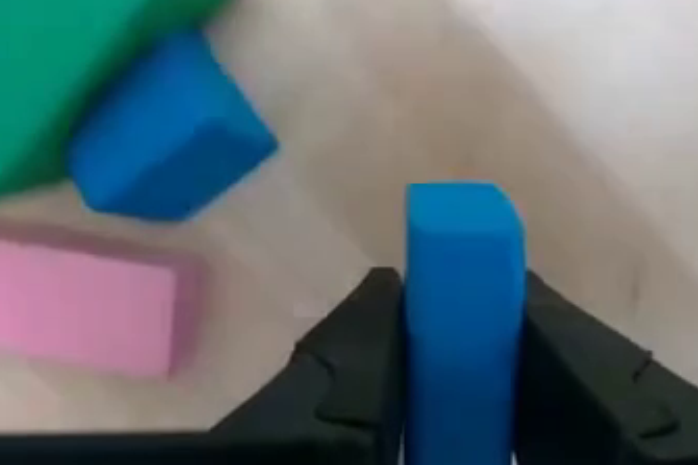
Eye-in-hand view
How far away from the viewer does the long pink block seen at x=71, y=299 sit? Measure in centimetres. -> 13.7 cm
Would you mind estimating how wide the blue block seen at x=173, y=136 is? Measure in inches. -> 1.4 in
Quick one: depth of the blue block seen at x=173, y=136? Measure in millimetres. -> 120 mm
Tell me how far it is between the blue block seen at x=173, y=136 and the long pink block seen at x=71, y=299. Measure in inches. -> 1.8 in
